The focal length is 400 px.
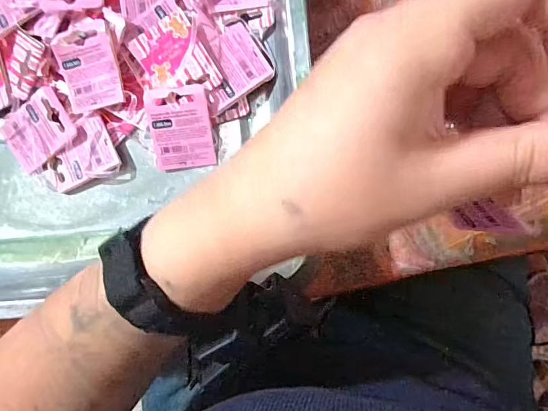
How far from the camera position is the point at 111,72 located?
0.958 feet

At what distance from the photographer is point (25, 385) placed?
201mm

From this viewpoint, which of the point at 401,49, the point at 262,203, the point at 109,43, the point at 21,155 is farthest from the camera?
the point at 21,155

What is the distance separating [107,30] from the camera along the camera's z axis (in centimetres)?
28.8

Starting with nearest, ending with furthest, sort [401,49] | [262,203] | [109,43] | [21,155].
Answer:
[401,49]
[262,203]
[109,43]
[21,155]

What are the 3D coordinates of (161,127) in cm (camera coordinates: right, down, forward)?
(-8.4, -5.8, 29.6)

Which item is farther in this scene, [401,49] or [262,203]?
[262,203]

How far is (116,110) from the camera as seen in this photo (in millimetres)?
305

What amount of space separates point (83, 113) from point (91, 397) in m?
0.209

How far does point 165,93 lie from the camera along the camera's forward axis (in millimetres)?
293

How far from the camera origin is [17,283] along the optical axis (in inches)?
12.68

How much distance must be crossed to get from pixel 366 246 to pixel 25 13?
30.8 cm

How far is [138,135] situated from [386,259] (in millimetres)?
211

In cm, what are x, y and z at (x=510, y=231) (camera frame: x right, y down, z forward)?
(17.2, 1.9, 29.3)

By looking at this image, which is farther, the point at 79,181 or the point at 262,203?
the point at 79,181

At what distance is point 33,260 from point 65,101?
5.18 inches

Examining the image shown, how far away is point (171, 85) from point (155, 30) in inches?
1.61

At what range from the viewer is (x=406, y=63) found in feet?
0.365

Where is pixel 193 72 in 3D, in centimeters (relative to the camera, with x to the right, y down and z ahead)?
(-5.9, -9.7, 29.1)

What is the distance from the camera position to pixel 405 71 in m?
0.112

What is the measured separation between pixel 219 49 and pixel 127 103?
0.260 ft

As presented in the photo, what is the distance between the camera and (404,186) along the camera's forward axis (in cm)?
12.5
